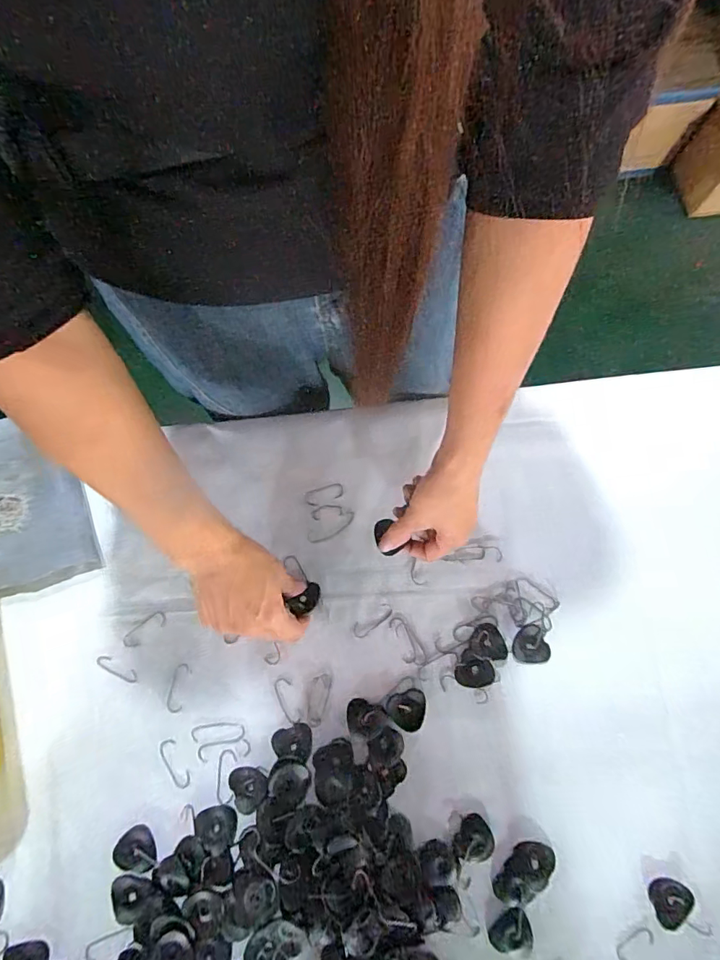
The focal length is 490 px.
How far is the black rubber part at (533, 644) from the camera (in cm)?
46.7
